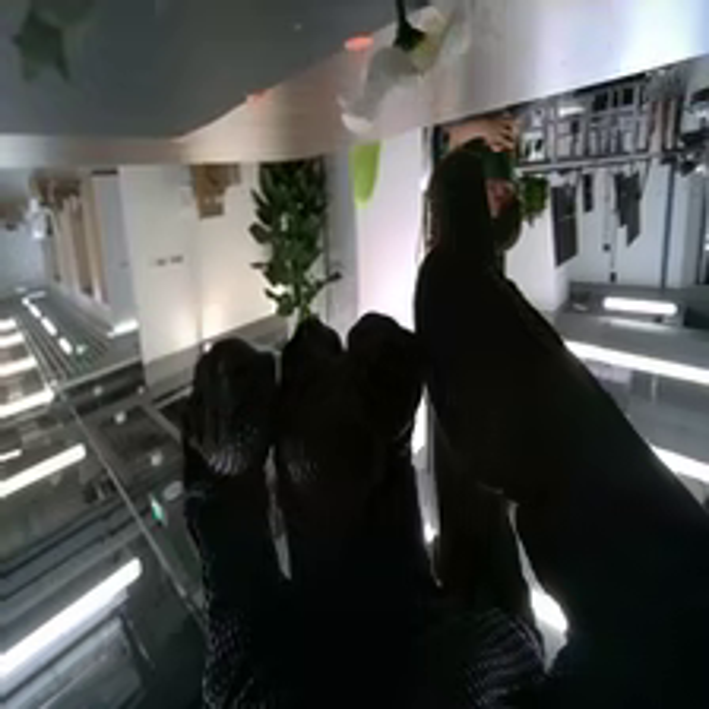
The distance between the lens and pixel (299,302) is 2.99 m.
